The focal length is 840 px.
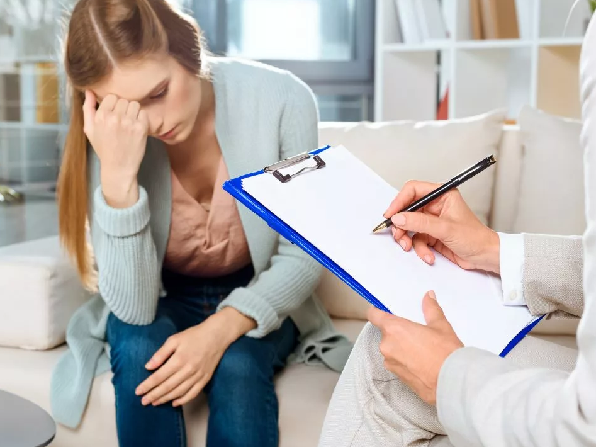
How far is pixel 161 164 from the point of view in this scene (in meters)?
1.57

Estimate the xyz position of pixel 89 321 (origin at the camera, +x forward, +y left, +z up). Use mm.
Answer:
(1602, 403, -189)

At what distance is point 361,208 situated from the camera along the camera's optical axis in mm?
1060

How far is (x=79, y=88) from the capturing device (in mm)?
1418

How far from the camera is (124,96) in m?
1.39

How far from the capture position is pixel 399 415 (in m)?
0.96

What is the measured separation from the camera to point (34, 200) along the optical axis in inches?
118

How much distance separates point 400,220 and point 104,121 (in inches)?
23.6

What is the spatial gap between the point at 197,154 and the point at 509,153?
75cm

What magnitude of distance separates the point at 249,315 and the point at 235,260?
0.65 feet

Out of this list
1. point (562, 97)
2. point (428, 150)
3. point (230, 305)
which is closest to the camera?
point (230, 305)

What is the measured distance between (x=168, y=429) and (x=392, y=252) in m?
0.55

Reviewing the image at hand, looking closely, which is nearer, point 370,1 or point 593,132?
point 593,132

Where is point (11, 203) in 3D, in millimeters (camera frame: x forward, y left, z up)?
(2935, 1015, 70)

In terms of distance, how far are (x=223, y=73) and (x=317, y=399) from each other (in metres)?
0.63

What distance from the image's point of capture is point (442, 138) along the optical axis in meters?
1.88

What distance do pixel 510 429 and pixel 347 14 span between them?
305 cm

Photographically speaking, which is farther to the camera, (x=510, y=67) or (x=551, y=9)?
(x=510, y=67)

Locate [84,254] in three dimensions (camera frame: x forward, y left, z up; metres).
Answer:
(1.56, 0.40, -0.06)

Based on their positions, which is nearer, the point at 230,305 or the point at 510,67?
the point at 230,305

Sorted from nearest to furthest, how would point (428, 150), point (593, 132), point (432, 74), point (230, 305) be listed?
point (593, 132)
point (230, 305)
point (428, 150)
point (432, 74)

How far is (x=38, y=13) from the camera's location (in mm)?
2908

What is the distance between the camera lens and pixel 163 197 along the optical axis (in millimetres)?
1551
